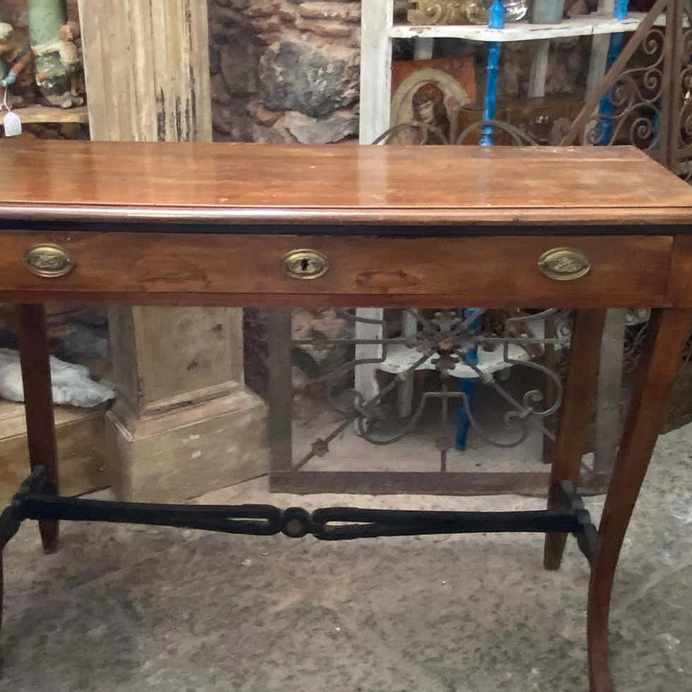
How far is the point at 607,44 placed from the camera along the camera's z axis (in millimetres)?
2568

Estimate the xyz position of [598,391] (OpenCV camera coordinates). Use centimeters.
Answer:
(68, 12, 248)

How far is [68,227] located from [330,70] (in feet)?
3.81

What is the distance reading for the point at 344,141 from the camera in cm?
242

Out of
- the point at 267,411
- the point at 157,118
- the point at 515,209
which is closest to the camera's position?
the point at 515,209

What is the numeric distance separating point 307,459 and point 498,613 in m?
0.67

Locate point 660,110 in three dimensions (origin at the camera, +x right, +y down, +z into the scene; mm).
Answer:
(830, -621, 2452)

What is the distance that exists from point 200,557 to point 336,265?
3.48 ft

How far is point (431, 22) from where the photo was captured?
231 cm

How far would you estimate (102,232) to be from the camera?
139 cm

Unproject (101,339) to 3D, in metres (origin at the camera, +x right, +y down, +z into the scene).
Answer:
(-0.71, -0.02, 2.66)

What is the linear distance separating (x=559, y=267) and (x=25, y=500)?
1.21m

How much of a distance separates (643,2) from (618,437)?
4.22ft

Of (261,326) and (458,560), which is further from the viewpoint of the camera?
(261,326)

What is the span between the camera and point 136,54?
201 cm

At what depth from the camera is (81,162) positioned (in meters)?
1.64

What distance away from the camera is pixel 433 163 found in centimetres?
172

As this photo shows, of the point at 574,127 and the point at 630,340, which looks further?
the point at 630,340

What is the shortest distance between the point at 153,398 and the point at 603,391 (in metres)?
1.18

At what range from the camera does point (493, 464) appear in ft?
8.58

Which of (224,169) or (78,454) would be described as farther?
(78,454)

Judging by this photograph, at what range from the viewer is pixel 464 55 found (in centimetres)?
250

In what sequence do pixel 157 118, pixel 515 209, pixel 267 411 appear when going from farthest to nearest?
1. pixel 267 411
2. pixel 157 118
3. pixel 515 209
